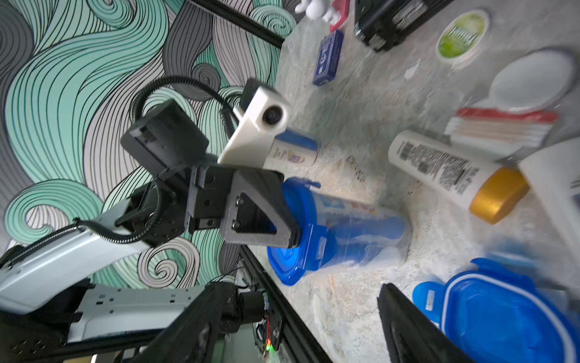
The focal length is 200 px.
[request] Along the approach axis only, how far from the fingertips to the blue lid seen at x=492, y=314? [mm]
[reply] The gripper's remaining advance to be level with the blue lid seen at x=492, y=314 is 37 mm.
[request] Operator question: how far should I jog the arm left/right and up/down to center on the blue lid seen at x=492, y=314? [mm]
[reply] Getting the TCP in line with the blue lid seen at x=492, y=314 takes 153 mm right and 71 mm down.
